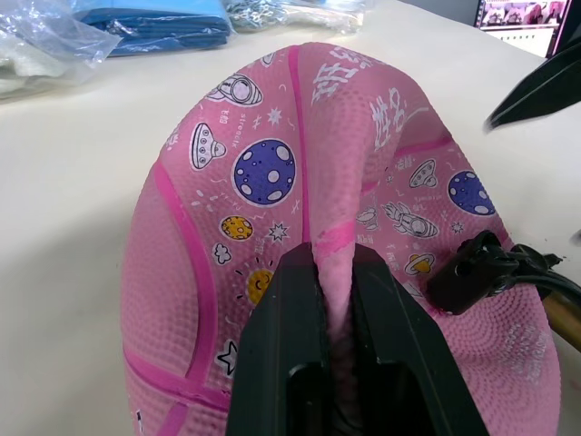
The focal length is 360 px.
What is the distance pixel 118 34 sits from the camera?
0.403m

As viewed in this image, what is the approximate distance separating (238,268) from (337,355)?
46mm

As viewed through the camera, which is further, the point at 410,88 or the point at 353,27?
the point at 353,27

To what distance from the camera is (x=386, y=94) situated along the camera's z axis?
10.4 cm

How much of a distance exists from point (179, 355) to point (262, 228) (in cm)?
4.4

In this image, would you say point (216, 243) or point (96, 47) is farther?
point (96, 47)

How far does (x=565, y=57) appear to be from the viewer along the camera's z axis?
138 mm

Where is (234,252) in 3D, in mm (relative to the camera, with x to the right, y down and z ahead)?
(-17, 10, 107)

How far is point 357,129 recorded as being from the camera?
0.275 ft

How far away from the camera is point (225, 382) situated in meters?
0.083

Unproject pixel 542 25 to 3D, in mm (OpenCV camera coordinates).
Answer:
(623, -483, 868)

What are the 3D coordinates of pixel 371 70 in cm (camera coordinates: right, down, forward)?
(2.4, -4.6, 10.7)

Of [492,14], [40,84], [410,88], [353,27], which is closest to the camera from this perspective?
[410,88]

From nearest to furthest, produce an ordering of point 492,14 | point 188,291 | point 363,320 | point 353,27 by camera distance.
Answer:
point 363,320 < point 188,291 < point 353,27 < point 492,14

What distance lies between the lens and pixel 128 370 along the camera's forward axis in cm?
9.3

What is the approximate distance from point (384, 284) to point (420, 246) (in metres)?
0.079

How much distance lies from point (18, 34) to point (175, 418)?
371mm

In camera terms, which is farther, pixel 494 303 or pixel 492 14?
pixel 492 14

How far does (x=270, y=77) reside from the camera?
0.408 ft

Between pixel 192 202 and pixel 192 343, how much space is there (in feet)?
0.146

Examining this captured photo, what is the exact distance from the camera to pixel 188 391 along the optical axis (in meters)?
0.083

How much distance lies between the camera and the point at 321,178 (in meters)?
0.080

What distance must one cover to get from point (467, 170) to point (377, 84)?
0.070 metres
